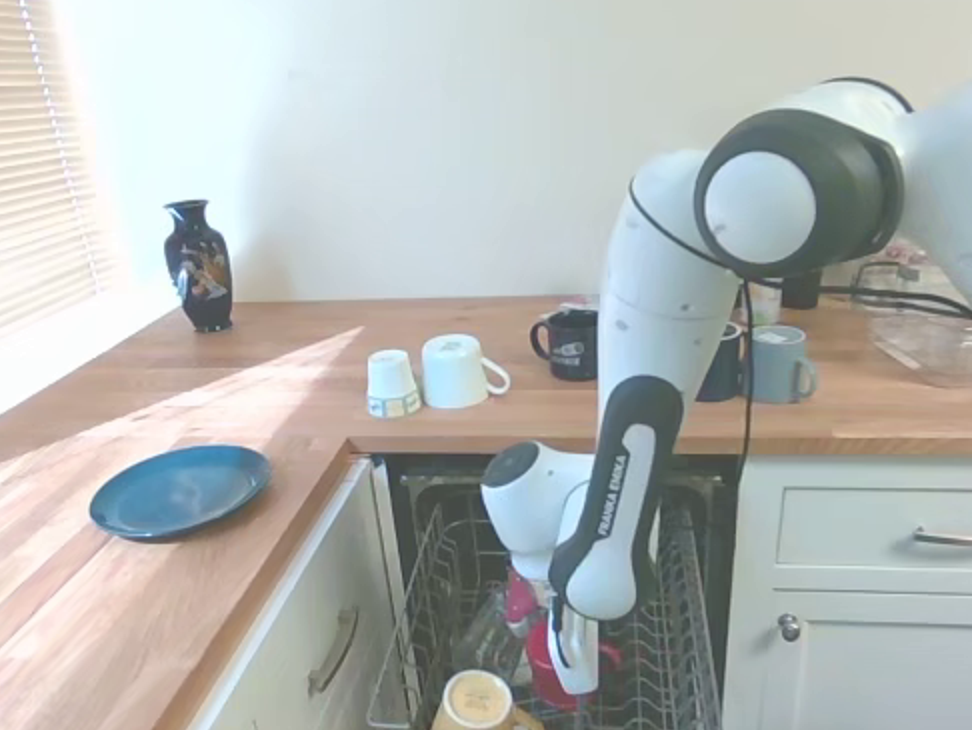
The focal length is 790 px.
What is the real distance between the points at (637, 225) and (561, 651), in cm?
44.3
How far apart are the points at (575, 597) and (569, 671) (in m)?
0.143
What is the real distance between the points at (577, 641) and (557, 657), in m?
0.027
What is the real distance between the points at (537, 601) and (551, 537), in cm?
9.7
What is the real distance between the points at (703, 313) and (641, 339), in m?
0.053
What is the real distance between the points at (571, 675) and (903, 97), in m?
0.612
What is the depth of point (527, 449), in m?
0.819
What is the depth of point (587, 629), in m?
0.878
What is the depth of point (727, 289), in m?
0.630
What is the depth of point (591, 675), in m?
0.842
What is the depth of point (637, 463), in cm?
66.8
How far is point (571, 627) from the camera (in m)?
0.839
